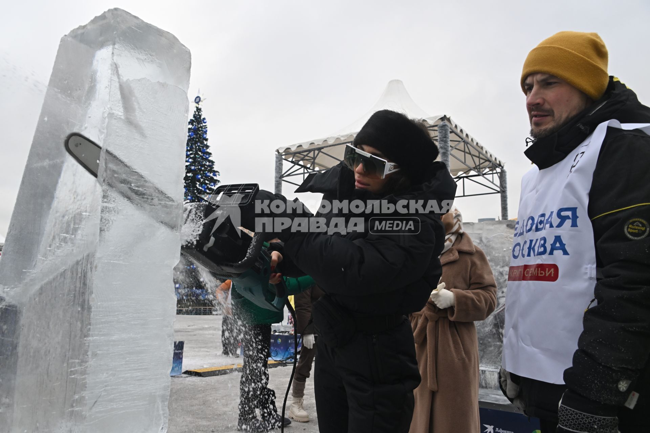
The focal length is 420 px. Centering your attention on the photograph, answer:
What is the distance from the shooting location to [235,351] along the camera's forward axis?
22.4 ft

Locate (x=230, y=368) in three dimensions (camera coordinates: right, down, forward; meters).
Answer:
(-1.28, 2.07, 5.65)

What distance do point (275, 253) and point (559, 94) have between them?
4.13 feet

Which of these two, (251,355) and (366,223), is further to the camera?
(251,355)

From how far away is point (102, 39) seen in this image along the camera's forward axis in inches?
48.6

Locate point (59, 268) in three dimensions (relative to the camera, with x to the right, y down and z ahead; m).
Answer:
(-0.73, 0.14, 1.14)

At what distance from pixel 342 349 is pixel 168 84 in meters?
1.05

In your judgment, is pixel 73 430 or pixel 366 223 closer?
pixel 73 430

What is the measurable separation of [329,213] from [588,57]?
106cm

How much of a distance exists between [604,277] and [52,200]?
1580 millimetres

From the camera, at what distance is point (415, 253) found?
1399mm

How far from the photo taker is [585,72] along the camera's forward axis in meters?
1.42

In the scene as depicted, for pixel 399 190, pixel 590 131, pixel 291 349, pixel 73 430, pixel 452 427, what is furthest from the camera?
pixel 291 349

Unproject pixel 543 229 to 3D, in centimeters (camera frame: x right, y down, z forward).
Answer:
(74, 5, 142)

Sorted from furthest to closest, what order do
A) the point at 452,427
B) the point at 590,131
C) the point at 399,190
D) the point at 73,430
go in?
the point at 452,427
the point at 399,190
the point at 590,131
the point at 73,430

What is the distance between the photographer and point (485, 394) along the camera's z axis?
3.52m

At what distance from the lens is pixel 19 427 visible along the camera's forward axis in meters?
1.13

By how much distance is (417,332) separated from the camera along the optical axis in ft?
8.85

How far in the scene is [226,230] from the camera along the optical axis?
1.48m

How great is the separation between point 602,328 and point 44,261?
151 centimetres

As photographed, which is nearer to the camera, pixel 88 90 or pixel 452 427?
pixel 88 90

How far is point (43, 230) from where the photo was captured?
119 centimetres

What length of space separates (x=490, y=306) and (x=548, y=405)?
57.0 inches
